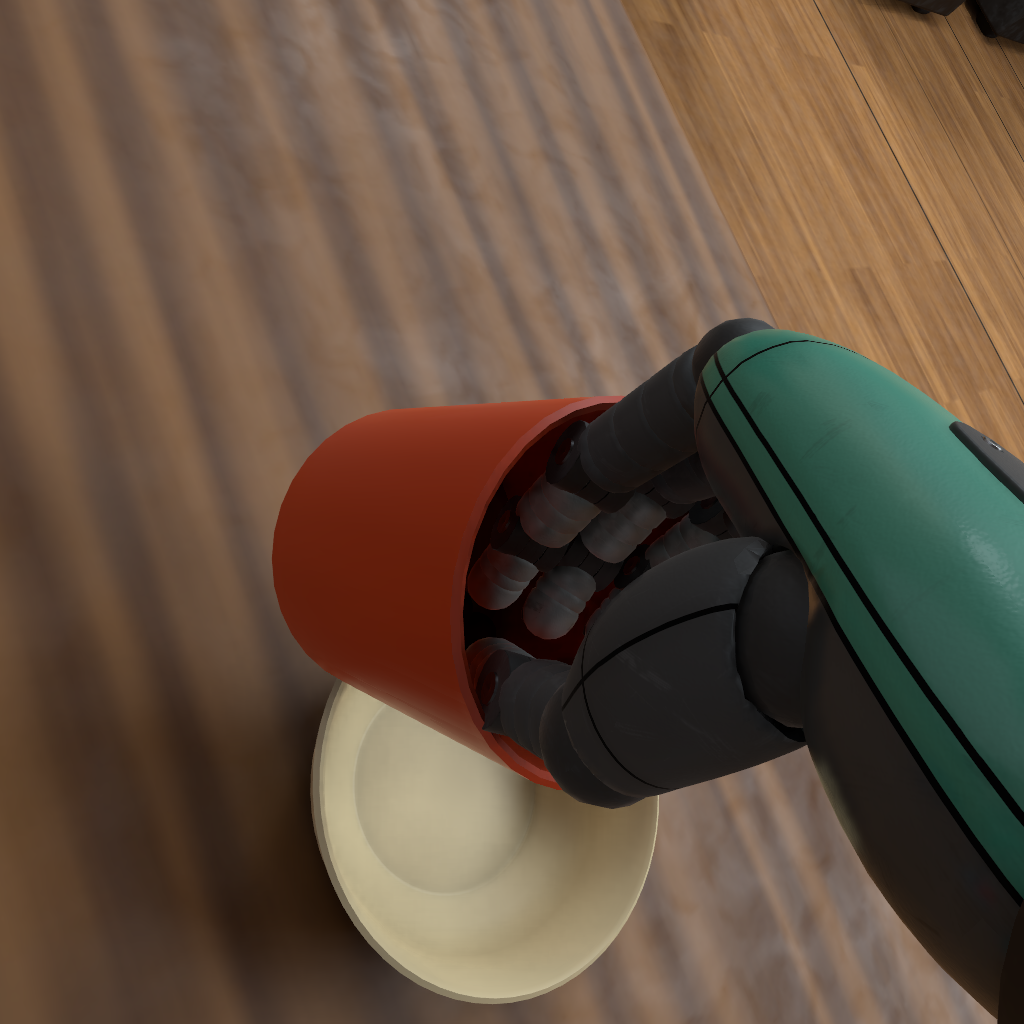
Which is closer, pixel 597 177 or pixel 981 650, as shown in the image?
pixel 981 650

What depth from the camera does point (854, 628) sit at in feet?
0.274

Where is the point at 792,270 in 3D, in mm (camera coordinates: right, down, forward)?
(713, -614, 2049)

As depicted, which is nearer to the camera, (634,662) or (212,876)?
(634,662)

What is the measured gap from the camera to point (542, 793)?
13.20 inches

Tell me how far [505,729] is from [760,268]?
6.614ft

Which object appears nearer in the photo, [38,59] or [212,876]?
[212,876]

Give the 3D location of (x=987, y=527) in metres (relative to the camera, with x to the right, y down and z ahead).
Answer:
(0.050, 0.002, 0.084)

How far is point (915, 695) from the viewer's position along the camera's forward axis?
0.248 feet

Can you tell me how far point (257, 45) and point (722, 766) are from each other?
1.401 ft

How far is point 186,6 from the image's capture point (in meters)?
0.387

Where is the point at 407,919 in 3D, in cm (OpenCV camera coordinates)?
(-3.7, 14.3, 28.3)

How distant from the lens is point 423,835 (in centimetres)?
30.4

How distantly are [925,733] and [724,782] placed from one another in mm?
354

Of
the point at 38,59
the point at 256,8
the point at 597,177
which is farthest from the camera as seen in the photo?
the point at 597,177

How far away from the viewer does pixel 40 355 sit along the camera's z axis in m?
0.296

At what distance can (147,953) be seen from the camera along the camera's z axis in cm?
25.2

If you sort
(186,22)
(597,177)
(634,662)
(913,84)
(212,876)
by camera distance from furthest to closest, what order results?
(913,84), (597,177), (186,22), (212,876), (634,662)

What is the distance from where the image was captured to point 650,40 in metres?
2.061

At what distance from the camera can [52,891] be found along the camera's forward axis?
0.245 metres

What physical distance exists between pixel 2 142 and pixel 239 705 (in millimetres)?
239

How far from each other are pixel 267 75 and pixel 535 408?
1.049 ft

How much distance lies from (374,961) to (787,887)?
219 millimetres
